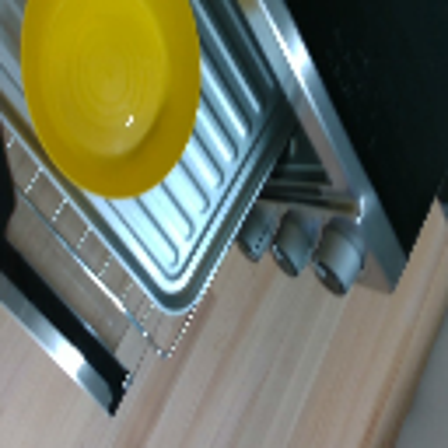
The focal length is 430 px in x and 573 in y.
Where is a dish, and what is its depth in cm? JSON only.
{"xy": [110, 89], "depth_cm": 34.0}
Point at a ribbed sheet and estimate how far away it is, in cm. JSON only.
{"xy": [229, 166], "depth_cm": 38.3}
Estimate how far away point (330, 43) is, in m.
0.29
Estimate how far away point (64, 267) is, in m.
0.39
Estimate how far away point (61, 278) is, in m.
0.38
